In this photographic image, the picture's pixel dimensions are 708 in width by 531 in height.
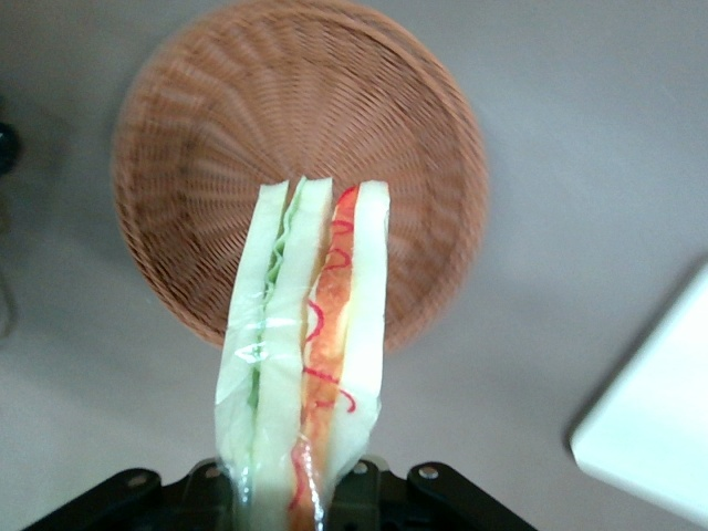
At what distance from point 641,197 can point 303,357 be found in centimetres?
39.9

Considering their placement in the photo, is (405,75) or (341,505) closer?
(341,505)

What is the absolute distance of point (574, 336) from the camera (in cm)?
43.0

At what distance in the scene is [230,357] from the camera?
0.11 meters

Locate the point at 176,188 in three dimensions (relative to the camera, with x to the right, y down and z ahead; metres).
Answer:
(-0.156, -0.071, 0.370)

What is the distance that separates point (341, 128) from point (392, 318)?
0.17m

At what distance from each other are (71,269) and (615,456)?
1.972 feet

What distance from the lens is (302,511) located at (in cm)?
9.1

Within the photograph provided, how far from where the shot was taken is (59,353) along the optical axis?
442mm

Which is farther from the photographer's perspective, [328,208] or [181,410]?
[181,410]

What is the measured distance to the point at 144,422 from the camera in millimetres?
466

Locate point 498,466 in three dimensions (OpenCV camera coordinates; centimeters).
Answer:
(15.9, 21.9, 47.9)

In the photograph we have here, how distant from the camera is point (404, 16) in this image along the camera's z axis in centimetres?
34.6

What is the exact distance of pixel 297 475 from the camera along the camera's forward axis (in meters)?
0.10

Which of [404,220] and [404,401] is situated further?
[404,401]

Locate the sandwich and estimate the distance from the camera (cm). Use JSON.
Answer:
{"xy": [304, 344], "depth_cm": 11.0}

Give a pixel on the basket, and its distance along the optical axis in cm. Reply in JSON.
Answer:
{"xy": [199, 134], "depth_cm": 36.2}

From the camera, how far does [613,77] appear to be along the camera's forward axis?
14.08 inches

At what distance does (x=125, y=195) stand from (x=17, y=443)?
34.6cm
